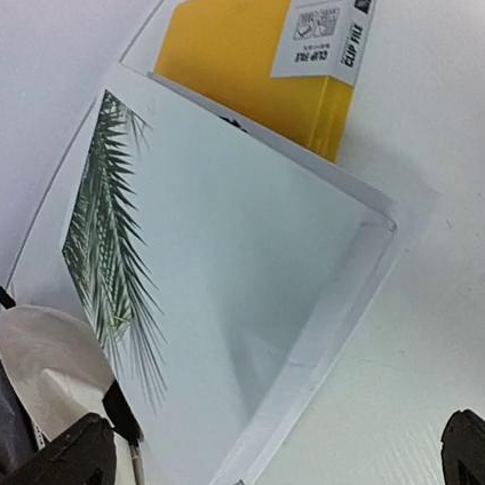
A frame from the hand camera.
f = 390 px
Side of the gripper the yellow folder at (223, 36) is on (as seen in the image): left
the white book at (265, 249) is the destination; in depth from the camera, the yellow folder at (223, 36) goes closer
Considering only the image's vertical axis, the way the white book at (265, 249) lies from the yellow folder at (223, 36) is down.
